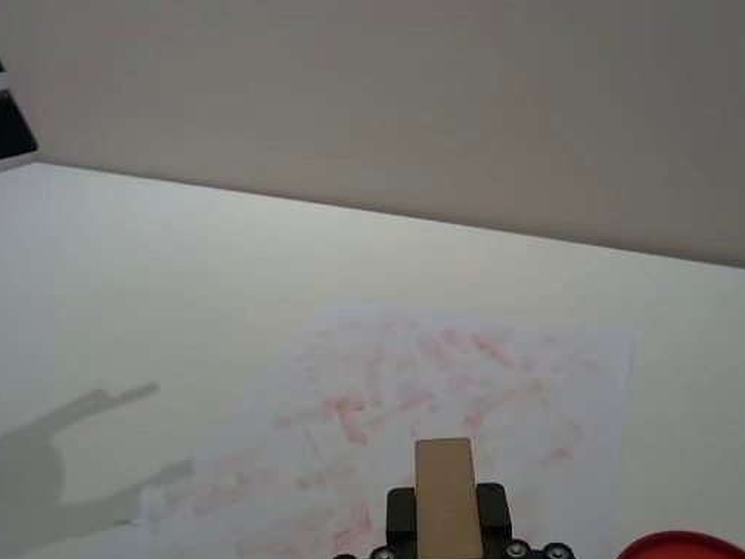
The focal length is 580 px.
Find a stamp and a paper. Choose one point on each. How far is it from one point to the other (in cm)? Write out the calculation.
Stamp: pixel (446, 524), depth ~ 15.3 cm
Paper: pixel (373, 413), depth ~ 31.3 cm
Difference in the image plane ~ 3.8 cm
Depth difference = 31.3 - 15.3 = 16.0 cm
Straight-line distance = sqrt(difference in the image plane**2 + depth difference**2) = sqrt(3.8**2 + 16.0**2) = 16.4 cm
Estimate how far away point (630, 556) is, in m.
0.238
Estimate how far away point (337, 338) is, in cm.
36.8
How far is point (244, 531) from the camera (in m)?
0.259
